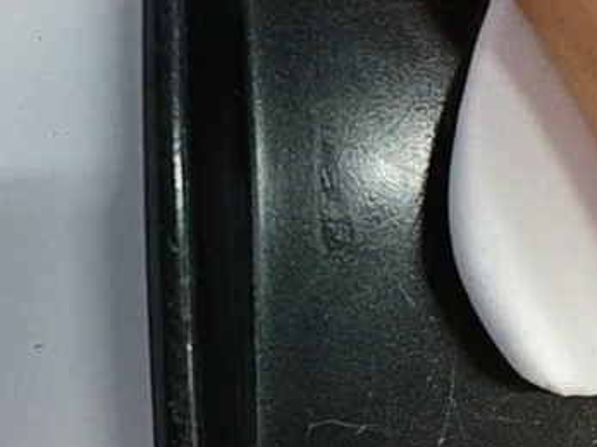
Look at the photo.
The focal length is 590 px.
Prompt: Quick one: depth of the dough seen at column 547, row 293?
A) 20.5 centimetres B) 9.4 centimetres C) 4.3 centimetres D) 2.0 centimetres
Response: B

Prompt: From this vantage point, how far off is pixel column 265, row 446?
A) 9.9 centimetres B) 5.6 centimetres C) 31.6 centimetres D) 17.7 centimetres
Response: A

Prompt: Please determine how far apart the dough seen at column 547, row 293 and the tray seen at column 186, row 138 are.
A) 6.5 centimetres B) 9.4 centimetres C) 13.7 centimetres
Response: A

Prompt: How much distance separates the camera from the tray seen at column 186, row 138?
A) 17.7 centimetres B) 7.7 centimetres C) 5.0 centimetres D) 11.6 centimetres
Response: B

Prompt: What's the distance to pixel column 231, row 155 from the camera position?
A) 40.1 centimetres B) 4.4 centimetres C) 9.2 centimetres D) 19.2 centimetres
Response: C

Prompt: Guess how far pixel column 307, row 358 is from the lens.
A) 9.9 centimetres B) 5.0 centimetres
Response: A

